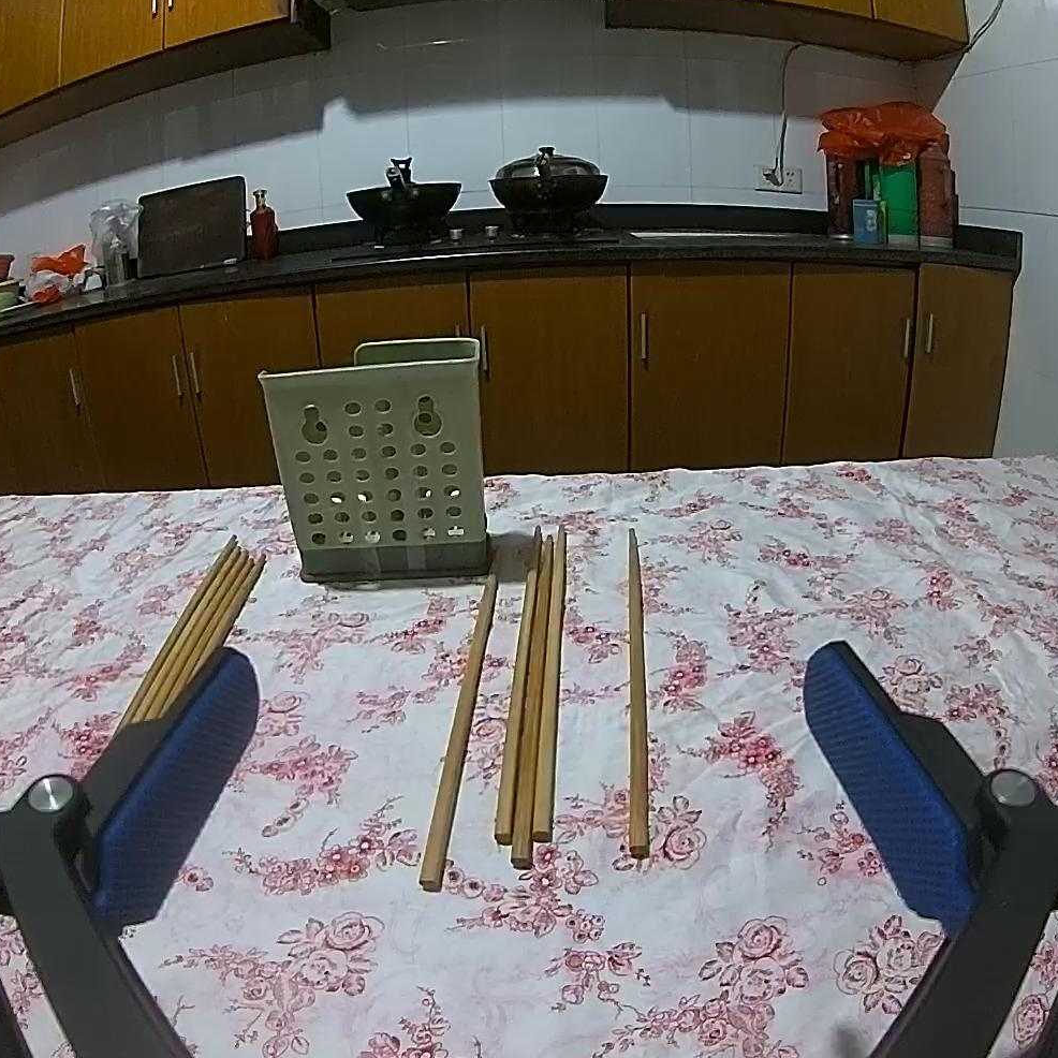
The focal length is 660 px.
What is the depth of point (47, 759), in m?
0.248
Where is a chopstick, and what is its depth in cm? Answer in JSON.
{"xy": [487, 601], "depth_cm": 38.9}
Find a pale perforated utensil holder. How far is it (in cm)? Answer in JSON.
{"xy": [380, 465], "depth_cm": 39.5}
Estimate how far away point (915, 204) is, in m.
1.723
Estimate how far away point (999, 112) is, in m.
1.384
